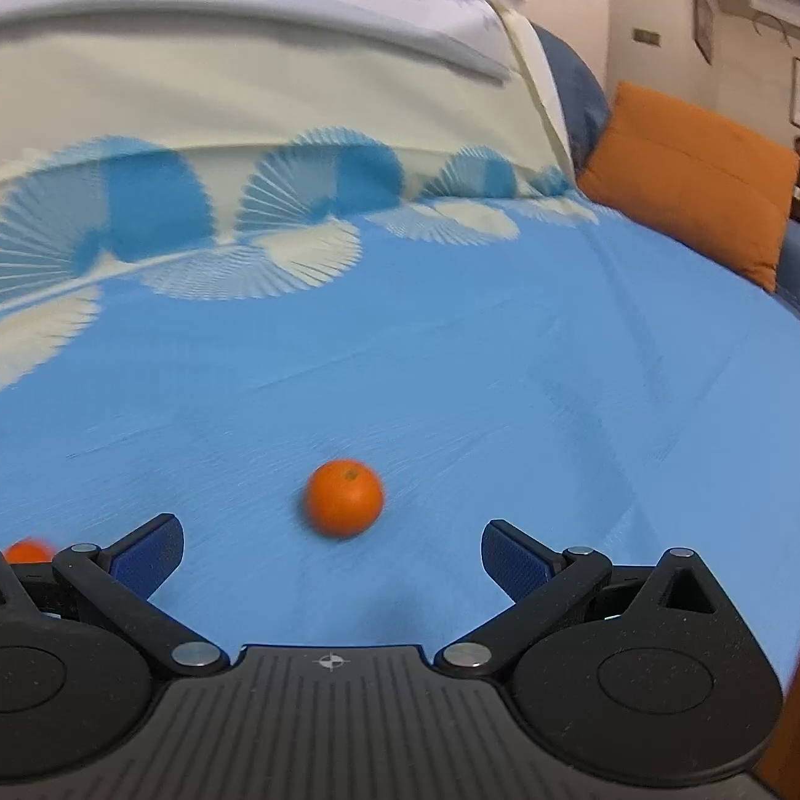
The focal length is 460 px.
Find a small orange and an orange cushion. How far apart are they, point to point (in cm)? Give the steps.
Small orange: pixel (344, 497), depth ≈ 20.9 cm
Orange cushion: pixel (693, 179), depth ≈ 66.2 cm
Offset in the image plane ≈ 93.5 cm
Depth offset = 66.2 - 20.9 = 45.3 cm
Straight-line distance = sqrt(offset in the image plane^2 + depth offset^2) = sqrt(93.5^2 + 45.3^2) = 103.9 cm
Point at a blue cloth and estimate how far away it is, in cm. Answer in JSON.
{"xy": [460, 382], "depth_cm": 31.6}
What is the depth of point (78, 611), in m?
0.074
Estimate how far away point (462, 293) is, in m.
0.427
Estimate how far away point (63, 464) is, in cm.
24.3
